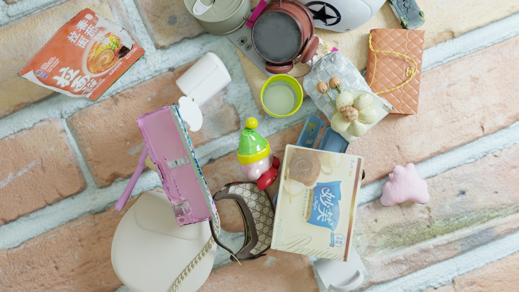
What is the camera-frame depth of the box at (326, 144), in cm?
79.8
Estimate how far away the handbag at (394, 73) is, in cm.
78.1
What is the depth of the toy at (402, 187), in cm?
79.4
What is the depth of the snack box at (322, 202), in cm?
73.3
